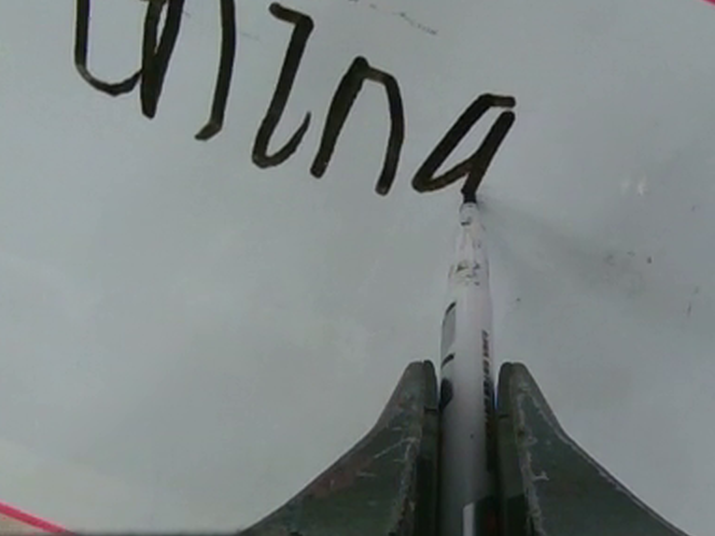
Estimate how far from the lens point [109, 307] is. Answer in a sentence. The scene depth at point [109, 307] is 10.0in.
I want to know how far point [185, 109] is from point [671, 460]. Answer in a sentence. The Euclidean distance from point [185, 109] to point [671, 460] measures 6.2in.
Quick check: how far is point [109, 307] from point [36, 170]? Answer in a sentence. The direct distance between point [109, 307] and point [36, 170] works out to 1.8in.
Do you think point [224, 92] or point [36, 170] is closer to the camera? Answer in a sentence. Out of point [224, 92] and point [36, 170], closest to the camera is point [224, 92].
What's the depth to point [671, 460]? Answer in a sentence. Point [671, 460] appears at a camera distance of 8.5in.
